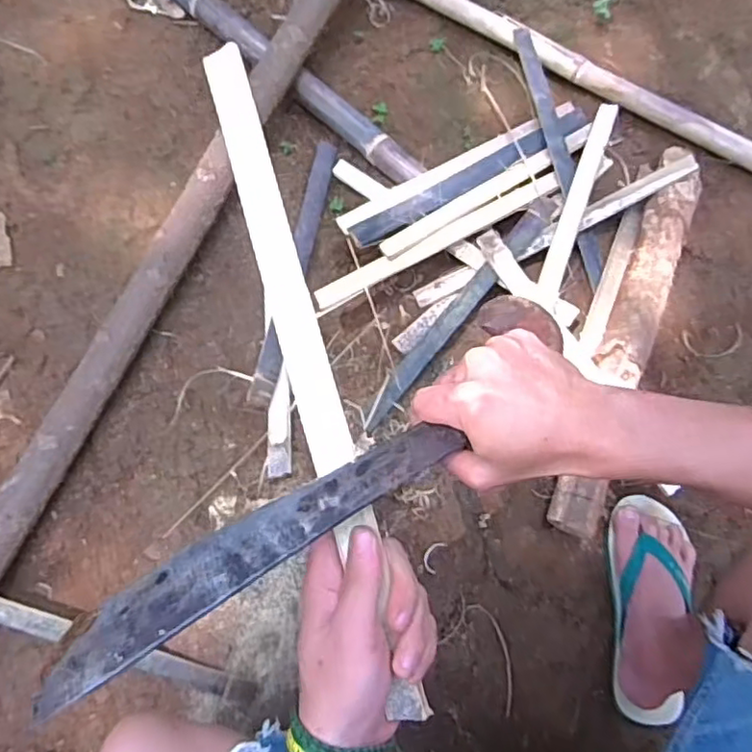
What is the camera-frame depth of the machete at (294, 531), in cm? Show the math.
Opposite edges: (37, 722), (552, 317)
True span across the view ≈ 38.7 cm
Span in the image = √((552 − 37)² + (722 − 317)²) = 655 px
Focal length ≈ 630 px
Distance = focal length × true span ÷ span in the image = 630 × 38.7 ÷ 655 = 37.2 cm
